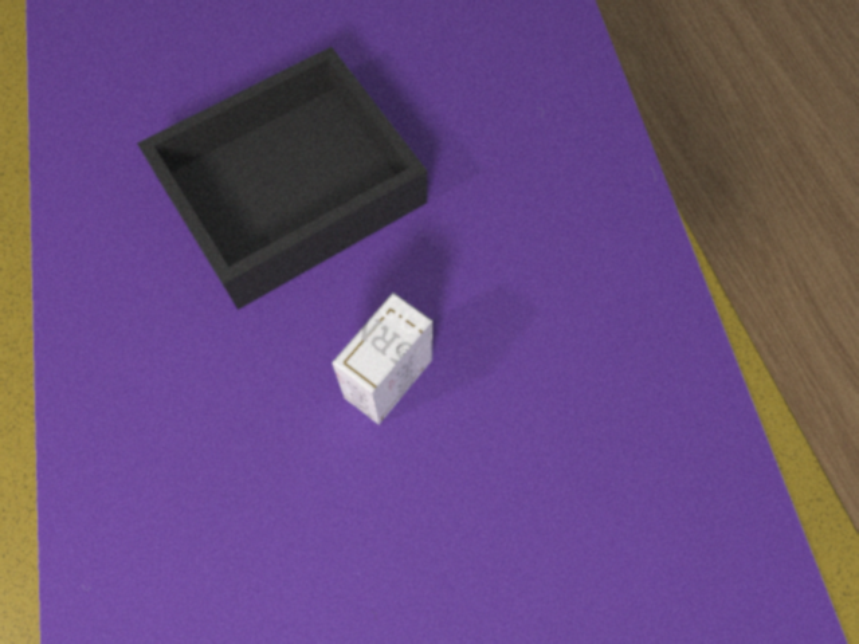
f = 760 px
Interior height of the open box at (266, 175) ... 23mm
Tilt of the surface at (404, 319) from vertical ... 90°
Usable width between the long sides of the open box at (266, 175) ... 78mm
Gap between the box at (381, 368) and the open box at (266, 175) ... 54mm
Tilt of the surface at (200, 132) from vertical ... 1°
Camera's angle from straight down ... 22°
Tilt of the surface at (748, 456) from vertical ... 90°
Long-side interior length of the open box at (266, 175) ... 97mm
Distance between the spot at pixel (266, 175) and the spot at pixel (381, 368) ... 143mm
